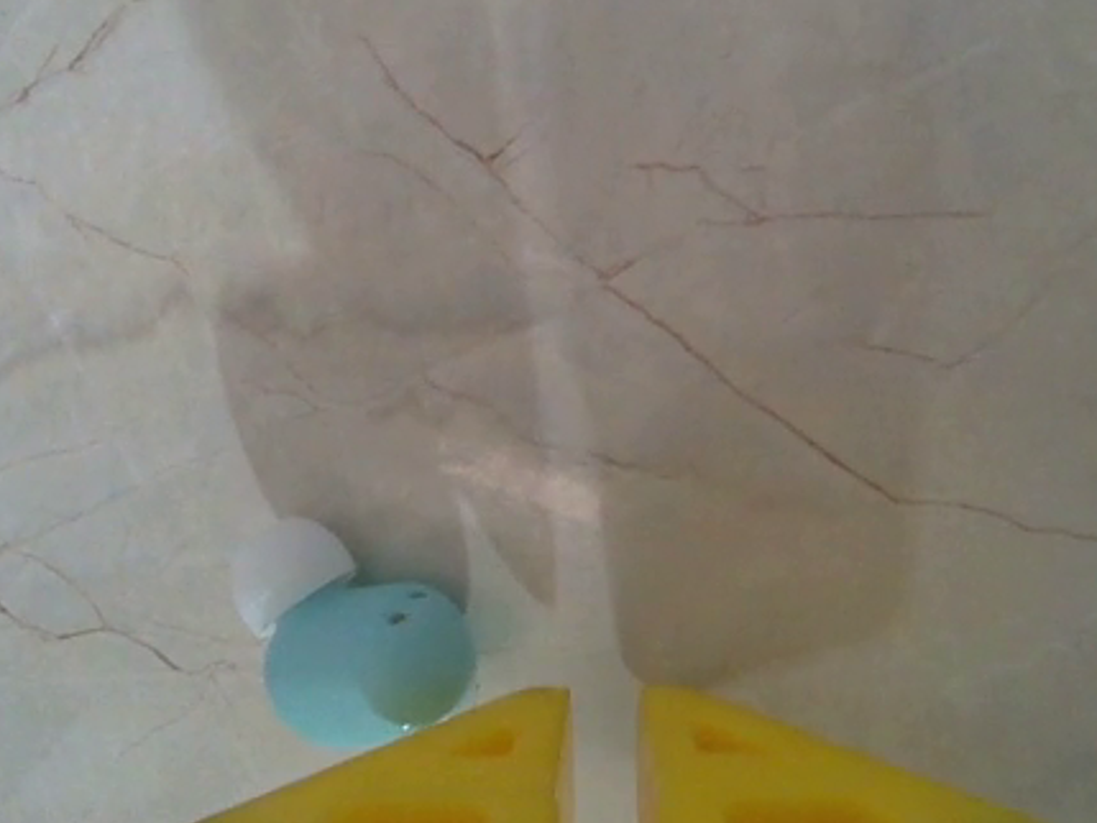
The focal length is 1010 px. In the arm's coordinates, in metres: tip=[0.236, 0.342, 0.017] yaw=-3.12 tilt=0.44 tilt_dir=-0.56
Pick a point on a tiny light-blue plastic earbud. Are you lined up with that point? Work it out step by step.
Tiny light-blue plastic earbud: pixel (369, 660)
Going straight down, the gripper lands at: (621, 711)
Gap right in the image ≈ -0.022 m
Gap up in the image ≈ 0.006 m
Image right, in the arm's axes = (cos(yaw), sin(yaw)) = (cos(-3.12), sin(-3.12)) = (-1.000, -0.022)
Image up, in the arm's axes = (-sin(yaw), cos(yaw)) = (0.022, -1.000)
Move = gap right · image right + gap up · image up = -0.022 · (-1.000, -0.022) + 0.006 · (0.022, -1.000) = (0.022, -0.006) m
Goal = tip + move = (0.236, 0.342) + (0.022, -0.006) = (0.258, 0.336) m
Distance to move = √(0.022² + (-0.006)²) = 0.023 m
Lined up (within 0.02 m)? 0.023 ≥ 0.02, so no
